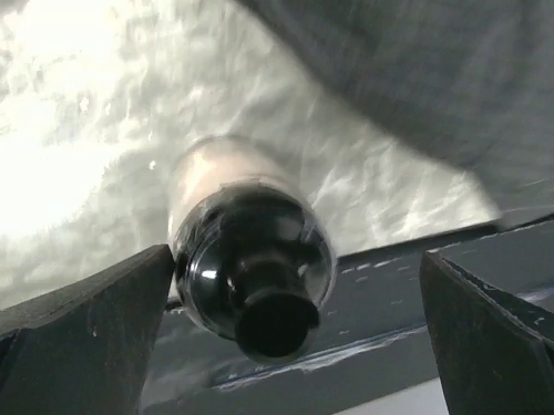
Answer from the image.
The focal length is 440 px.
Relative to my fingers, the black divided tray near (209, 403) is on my left.
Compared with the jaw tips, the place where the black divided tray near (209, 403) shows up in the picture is lower.
